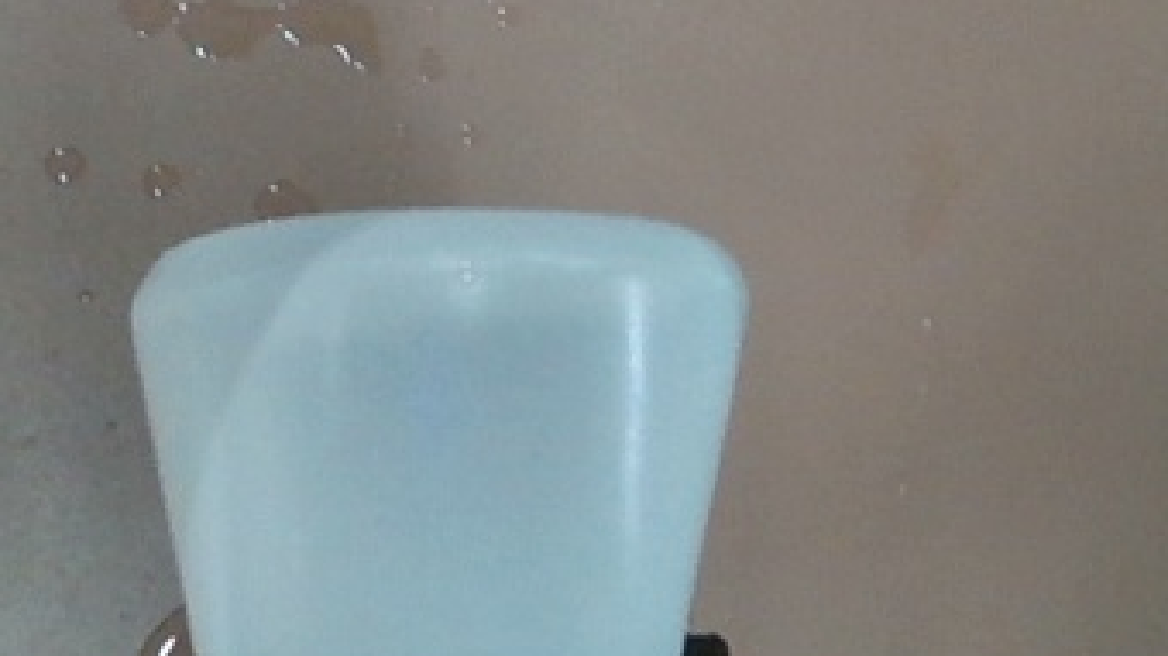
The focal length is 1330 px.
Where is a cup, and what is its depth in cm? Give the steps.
Location: (441, 427)
Edges: (194, 619), (685, 619)
Size in the image = 685 - 194 = 491 px
Actual size: about 5.1 cm
Distance from the camera = focal length * actual size / size in the image = 1330 * 5.1 / 491 = 13.8 cm
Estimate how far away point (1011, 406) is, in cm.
46.1
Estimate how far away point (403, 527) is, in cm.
12.5
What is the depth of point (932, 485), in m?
0.458
